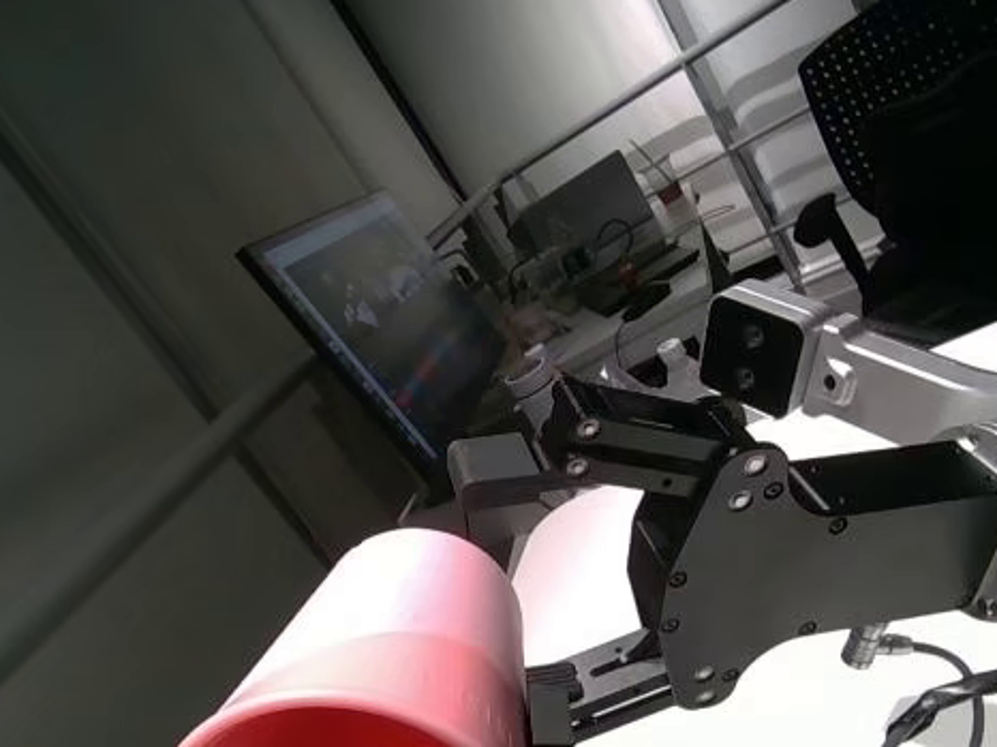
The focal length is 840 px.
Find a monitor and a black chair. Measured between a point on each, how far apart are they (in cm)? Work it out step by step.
Monitor: at (373, 324), depth ≈ 114.0 cm
Black chair: at (955, 90), depth ≈ 172.7 cm
Difference in the image plane ≈ 128.3 cm
Depth difference = 172.7 - 114.0 = 58.7 cm
Total distance = sqrt(difference in the image plane^2 + depth difference^2) = sqrt(128.3^2 + 58.7^2) = 141.1 cm
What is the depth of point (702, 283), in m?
1.438
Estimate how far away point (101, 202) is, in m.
1.373
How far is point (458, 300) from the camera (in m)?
1.543
